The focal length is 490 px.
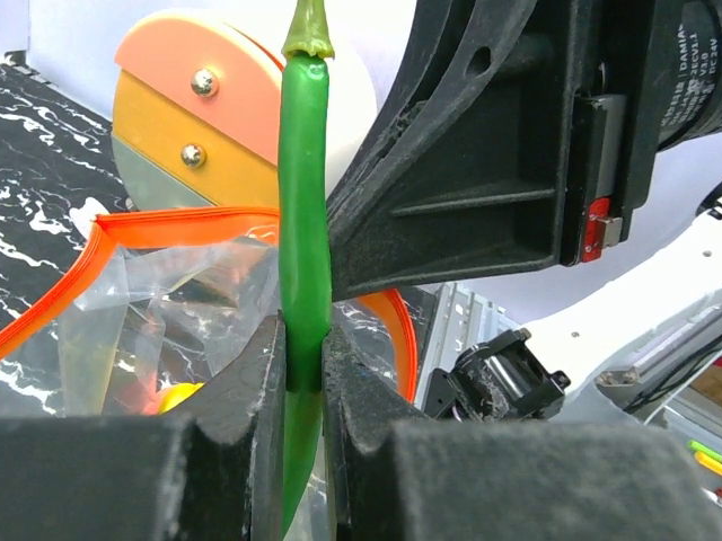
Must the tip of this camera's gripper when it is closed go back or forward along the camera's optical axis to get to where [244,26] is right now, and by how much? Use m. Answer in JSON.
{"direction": "forward", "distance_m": 0.248}

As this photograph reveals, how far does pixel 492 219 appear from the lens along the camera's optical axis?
0.519 ft

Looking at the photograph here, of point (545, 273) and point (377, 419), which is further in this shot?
point (545, 273)

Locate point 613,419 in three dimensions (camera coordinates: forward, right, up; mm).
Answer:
(654, 321, -192)

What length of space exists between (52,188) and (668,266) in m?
0.615

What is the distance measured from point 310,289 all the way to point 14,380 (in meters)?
0.354

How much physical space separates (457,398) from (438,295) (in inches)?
11.02

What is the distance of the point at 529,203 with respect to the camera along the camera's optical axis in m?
0.155

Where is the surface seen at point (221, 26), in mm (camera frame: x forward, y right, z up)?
(380, -111, 195)

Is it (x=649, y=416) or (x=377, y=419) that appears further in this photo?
(x=649, y=416)

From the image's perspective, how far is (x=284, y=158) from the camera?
0.114m

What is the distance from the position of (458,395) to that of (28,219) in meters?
0.462

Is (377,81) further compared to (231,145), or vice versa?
(377,81)

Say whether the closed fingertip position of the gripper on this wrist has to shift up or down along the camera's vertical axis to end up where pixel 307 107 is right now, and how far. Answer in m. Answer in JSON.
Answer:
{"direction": "up", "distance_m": 0.057}

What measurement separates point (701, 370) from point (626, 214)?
0.610m

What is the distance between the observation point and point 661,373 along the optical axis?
2.166 ft

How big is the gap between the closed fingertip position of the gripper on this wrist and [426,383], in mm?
415

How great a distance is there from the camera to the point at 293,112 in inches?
4.35

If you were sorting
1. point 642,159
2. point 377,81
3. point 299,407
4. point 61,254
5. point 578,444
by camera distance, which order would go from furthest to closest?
point 377,81 → point 61,254 → point 642,159 → point 299,407 → point 578,444

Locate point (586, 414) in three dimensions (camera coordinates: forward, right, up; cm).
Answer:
(63.5, 27.9, -18.0)

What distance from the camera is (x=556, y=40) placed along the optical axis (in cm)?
13.3

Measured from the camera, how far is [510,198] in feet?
0.490

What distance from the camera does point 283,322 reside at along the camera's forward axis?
0.130 metres

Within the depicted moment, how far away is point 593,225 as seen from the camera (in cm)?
15.2

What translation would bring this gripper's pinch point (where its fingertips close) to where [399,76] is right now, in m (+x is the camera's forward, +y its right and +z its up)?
(0.012, 0.029, 0.083)

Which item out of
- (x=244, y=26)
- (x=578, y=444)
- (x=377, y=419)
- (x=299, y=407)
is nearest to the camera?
(x=578, y=444)

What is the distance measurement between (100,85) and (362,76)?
45.2 centimetres
